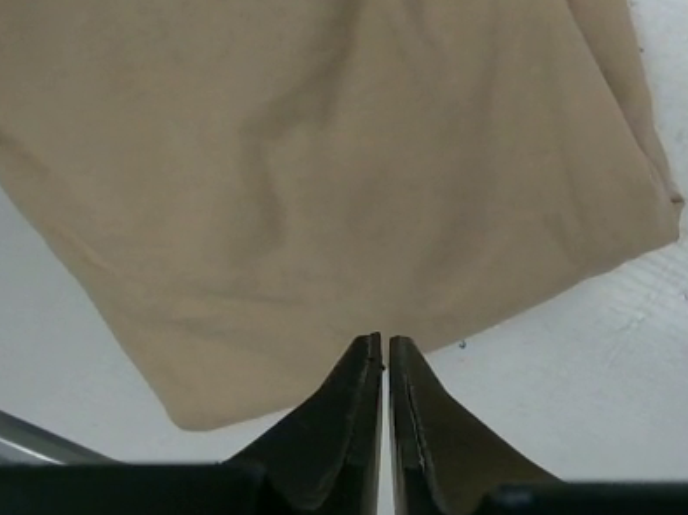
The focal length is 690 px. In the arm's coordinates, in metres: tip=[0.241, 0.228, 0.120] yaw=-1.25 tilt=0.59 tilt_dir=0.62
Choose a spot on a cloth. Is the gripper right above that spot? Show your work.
Cloth: at (308, 93)
Where the gripper would land: (432, 252)
Error right in the image ≈ -0.036 m
Error up in the image ≈ 0.050 m
Image right, in the arm's axes = (cos(yaw), sin(yaw)) = (cos(-1.25), sin(-1.25)) = (0.315, -0.949)
Image up, in the arm's axes = (-sin(yaw), cos(yaw)) = (0.949, 0.315)
Move = error right · image right + error up · image up = -0.036 · (0.315, -0.949) + 0.050 · (0.949, 0.315) = (0.036, 0.050) m
New position = tip + move = (0.241, 0.228) + (0.036, 0.050) = (0.277, 0.278) m
Distance to move = √(0.036² + 0.050²) = 0.062 m
Lined up (within 0.02 m)? 0.062 ≥ 0.02, so no
